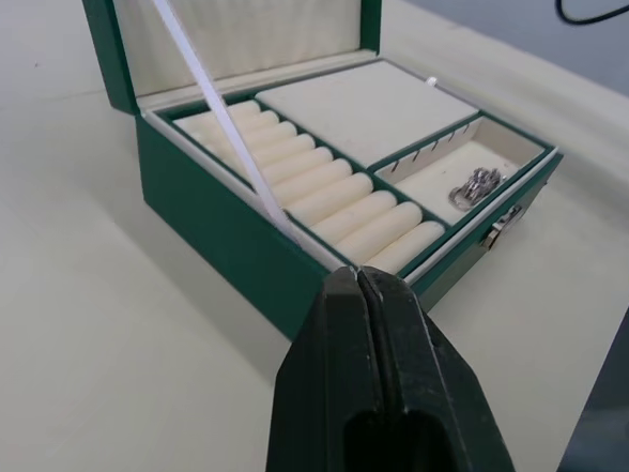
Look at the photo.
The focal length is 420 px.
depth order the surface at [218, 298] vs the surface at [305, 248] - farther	the surface at [218, 298]
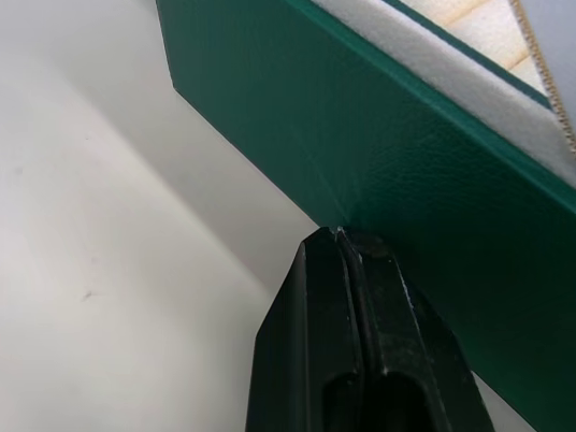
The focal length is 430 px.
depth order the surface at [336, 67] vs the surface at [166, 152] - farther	the surface at [166, 152]
